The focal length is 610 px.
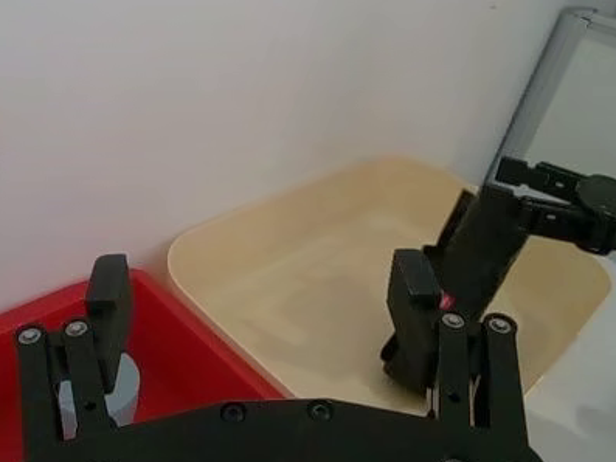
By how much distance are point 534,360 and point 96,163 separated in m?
0.404

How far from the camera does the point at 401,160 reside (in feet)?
2.136

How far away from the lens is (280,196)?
533 millimetres

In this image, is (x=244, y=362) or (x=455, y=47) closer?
(x=244, y=362)

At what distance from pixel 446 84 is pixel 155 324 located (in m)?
0.431

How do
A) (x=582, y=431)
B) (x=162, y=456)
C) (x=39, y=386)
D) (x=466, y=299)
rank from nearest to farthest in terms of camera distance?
(x=162, y=456) → (x=39, y=386) → (x=466, y=299) → (x=582, y=431)

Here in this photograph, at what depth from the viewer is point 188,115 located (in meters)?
0.407

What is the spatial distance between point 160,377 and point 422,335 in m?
0.312

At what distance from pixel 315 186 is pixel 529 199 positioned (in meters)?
0.215

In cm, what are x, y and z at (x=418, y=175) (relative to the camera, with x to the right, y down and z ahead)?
(11.4, -5.8, 65.3)

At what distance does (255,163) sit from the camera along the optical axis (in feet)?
1.613

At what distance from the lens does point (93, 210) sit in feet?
1.262

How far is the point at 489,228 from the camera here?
0.414 m

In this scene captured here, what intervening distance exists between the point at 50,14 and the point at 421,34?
0.380 m

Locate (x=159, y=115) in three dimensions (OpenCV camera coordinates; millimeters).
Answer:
(-96, -74, 386)

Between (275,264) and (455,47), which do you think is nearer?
(275,264)

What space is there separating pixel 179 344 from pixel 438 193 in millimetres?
351

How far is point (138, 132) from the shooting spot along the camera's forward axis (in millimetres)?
381

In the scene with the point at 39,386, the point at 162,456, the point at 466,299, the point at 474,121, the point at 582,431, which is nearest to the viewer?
the point at 162,456

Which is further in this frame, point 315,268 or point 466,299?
point 315,268

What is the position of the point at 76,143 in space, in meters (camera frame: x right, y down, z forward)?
(-0.136, -0.052, 0.348)

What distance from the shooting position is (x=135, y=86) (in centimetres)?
36.0

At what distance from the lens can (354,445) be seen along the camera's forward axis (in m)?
0.107
